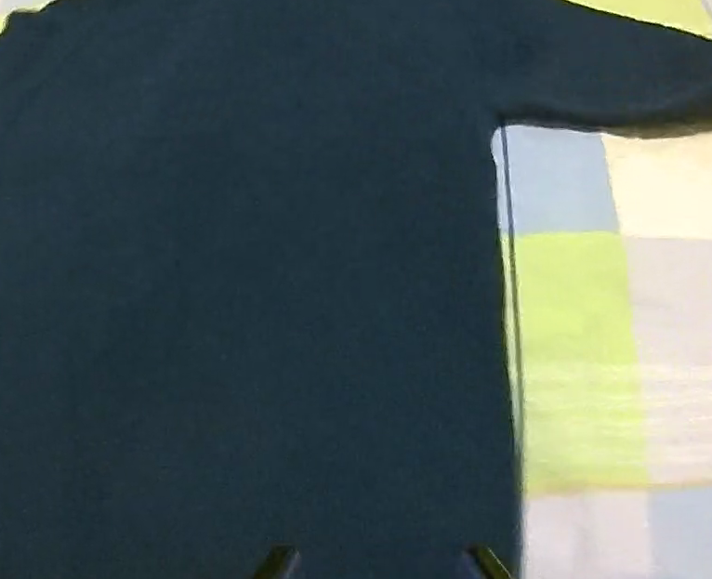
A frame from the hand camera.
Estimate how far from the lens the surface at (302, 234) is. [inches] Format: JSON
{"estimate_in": 17}
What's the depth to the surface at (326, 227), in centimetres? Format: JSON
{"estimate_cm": 44}
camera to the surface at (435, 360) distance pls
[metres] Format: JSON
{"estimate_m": 0.38}
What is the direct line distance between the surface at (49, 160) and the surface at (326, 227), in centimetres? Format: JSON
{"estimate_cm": 24}
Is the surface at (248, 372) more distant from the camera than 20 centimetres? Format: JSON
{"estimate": true}
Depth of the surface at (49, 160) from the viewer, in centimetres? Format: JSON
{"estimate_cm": 50}
